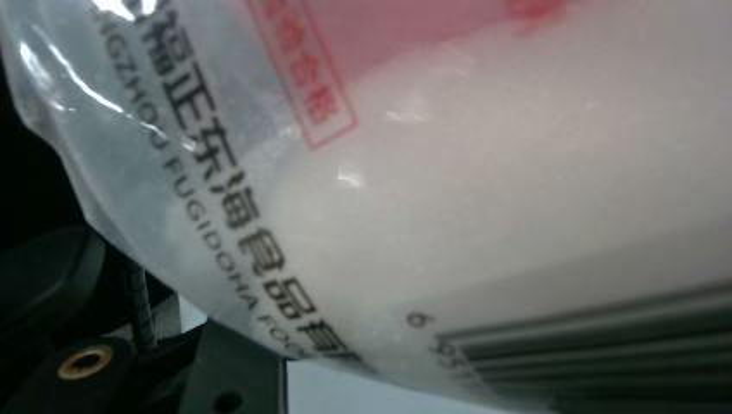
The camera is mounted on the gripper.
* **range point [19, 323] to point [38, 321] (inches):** 0.3
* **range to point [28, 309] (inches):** 7.5
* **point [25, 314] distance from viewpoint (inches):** 7.4
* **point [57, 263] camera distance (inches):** 8.4
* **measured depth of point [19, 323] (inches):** 7.4
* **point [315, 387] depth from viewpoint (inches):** 7.2
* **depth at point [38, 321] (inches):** 7.5
